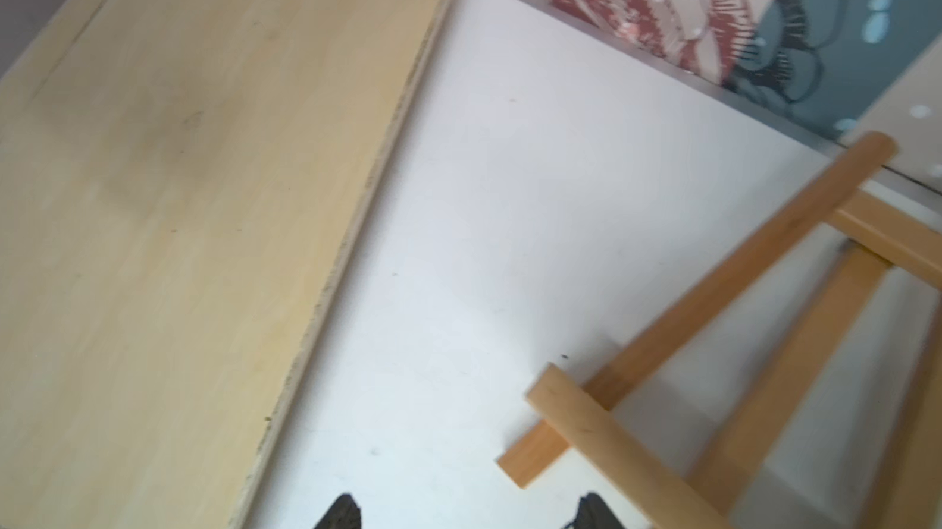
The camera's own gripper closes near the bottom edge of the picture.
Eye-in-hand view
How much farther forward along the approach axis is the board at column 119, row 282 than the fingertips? 168 millimeters
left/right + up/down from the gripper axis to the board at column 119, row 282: left: 226 millimeters, then down: 25 millimeters
